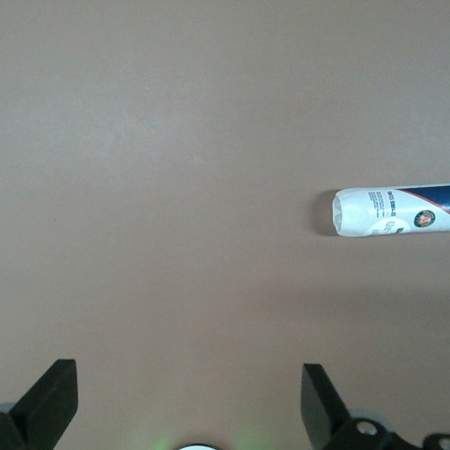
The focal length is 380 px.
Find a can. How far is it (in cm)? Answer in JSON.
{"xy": [439, 207], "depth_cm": 55.1}
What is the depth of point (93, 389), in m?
0.708
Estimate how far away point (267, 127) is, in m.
0.617
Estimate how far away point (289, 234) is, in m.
0.641
